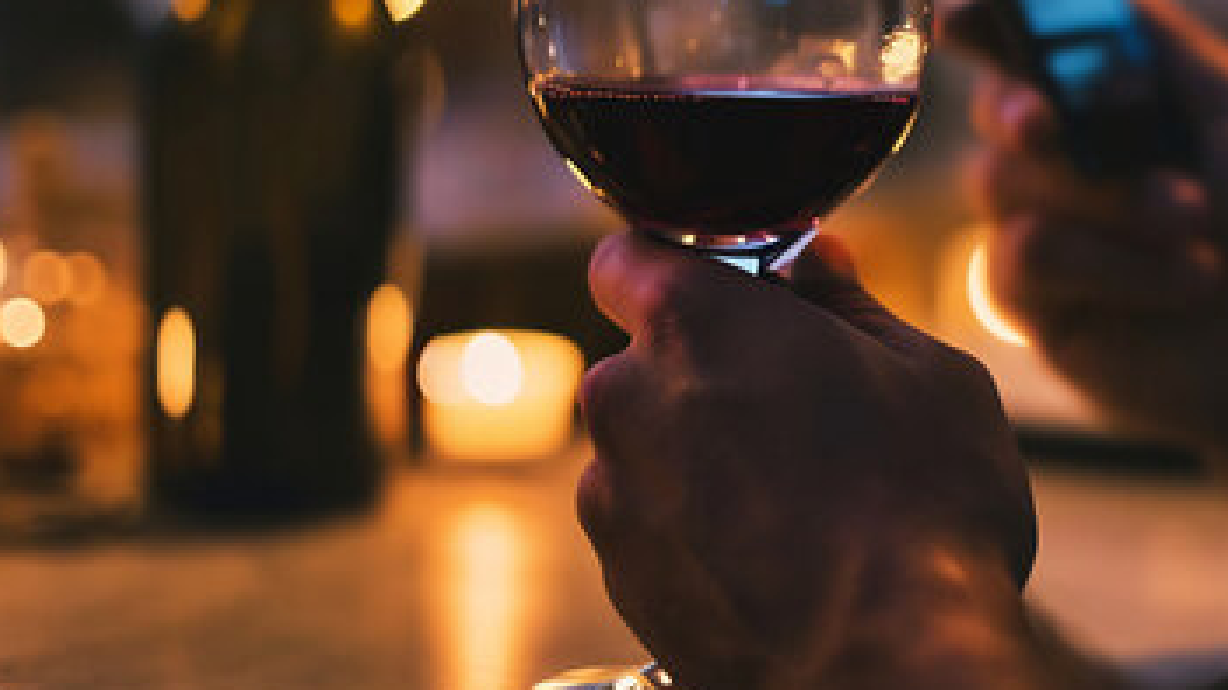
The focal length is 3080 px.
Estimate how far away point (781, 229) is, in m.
0.756
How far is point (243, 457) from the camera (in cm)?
94.6
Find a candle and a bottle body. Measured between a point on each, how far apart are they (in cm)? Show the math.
Candle: at (498, 394), depth ≈ 105.9 cm
Bottle body: at (271, 197), depth ≈ 95.5 cm
Difference across the image ≈ 8.4 cm
Depth difference = 105.9 - 95.5 = 10.4 cm
Distance = sqrt(difference across the image^2 + depth difference^2) = sqrt(8.4^2 + 10.4^2) = 13.4 cm
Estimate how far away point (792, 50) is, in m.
0.738
